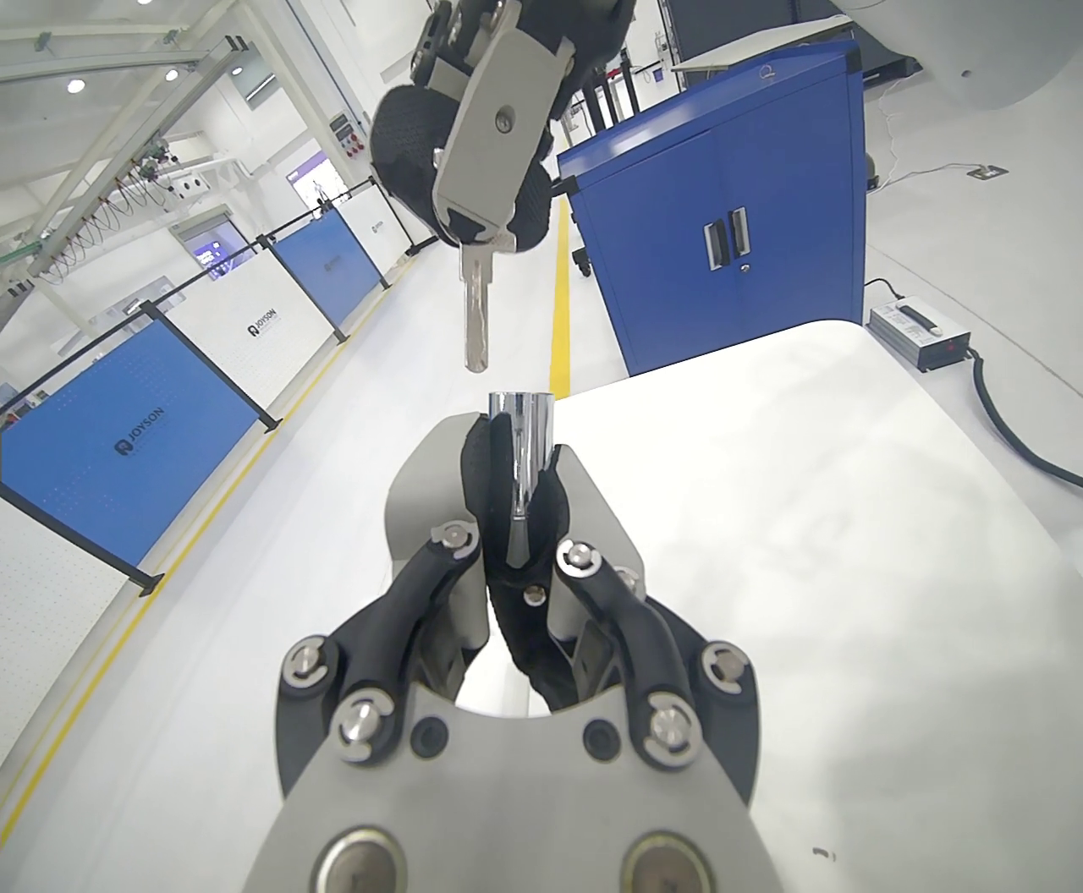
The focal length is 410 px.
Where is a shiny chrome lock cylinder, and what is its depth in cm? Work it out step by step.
Pixel: (524, 430)
Edges: (516, 567), (521, 392)
Span in the image = sqrt((521 - 516)^2 + (567 - 392)^2) = 175 px
Actual span: about 4.8 cm
Depth = focal length * actual span / span in the image = 410 * 4.8 / 175 = 11.2 cm
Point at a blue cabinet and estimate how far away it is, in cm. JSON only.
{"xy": [720, 221], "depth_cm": 92.0}
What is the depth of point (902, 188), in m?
1.761
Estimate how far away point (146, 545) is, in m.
2.426
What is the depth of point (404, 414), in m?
2.340
